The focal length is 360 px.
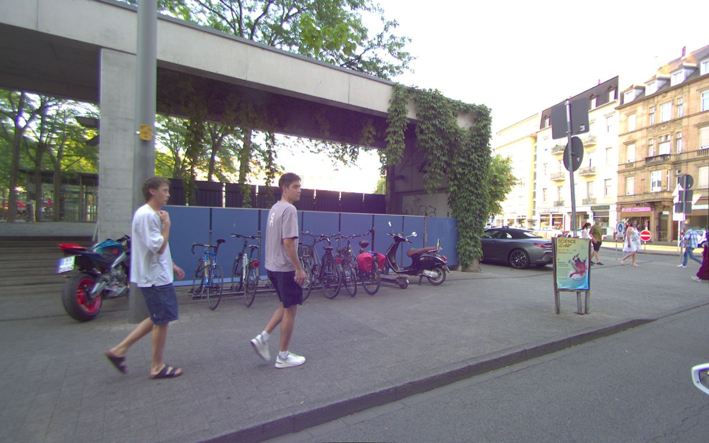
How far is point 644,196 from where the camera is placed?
4054cm

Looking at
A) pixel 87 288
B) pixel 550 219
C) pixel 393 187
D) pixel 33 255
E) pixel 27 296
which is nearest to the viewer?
pixel 87 288

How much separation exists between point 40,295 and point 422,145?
8.98 metres

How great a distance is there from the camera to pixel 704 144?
1399 inches

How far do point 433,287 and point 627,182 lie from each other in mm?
48328

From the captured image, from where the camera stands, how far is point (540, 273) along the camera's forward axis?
37.0 feet

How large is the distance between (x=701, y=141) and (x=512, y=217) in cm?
3289

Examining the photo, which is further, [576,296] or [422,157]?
[422,157]

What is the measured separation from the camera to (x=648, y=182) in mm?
40686

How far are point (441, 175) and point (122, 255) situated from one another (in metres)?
10.3

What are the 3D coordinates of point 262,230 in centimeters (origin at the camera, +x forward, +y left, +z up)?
(353, 92, -5)

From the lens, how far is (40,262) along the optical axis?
742 centimetres

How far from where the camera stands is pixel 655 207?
40504mm

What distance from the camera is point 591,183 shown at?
49634 mm

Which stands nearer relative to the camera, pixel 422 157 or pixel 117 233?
pixel 117 233

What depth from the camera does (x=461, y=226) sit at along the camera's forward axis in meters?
11.2

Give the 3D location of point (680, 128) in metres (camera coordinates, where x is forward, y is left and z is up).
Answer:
(37.92, -33.69, 9.58)

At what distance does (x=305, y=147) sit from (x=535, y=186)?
50.9 metres

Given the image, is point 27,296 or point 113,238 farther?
point 27,296

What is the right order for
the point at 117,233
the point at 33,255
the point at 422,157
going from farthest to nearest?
the point at 422,157 → the point at 33,255 → the point at 117,233

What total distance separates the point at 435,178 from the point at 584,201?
4961cm

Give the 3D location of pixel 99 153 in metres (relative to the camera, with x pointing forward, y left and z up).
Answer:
(6.28, 4.45, 1.17)

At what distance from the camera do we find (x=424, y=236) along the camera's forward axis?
10.5 metres
